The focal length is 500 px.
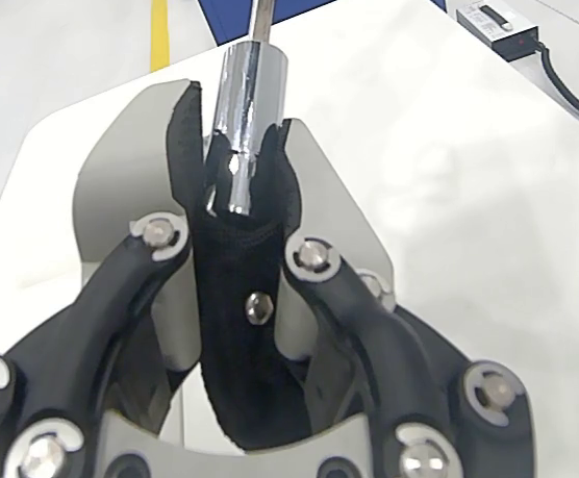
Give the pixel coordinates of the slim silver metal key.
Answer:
(260,0)

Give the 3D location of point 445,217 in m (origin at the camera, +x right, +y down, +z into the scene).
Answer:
(0.116, -0.017, 0.389)

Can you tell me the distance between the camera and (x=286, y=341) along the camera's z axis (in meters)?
0.099

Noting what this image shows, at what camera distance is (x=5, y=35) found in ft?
10.303

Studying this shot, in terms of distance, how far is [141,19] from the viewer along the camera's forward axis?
2539 mm

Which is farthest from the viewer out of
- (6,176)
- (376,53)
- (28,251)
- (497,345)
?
(6,176)

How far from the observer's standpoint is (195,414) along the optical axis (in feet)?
1.128

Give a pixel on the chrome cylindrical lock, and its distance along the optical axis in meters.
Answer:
[248,92], 0.121 meters

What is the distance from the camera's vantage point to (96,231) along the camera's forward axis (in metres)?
0.097

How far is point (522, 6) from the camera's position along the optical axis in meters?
1.621

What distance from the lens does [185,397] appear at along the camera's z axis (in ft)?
1.161

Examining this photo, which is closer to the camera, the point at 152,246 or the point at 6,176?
the point at 152,246

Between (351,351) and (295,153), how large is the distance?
4.7 centimetres

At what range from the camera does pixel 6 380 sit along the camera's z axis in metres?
0.074

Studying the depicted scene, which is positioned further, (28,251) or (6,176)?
(6,176)

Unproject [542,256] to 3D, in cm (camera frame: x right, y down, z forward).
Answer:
(16.3, 1.0, 34.7)

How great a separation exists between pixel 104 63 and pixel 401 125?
2.216m

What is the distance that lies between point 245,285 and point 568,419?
0.242 meters

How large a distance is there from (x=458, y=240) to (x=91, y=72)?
2.330m
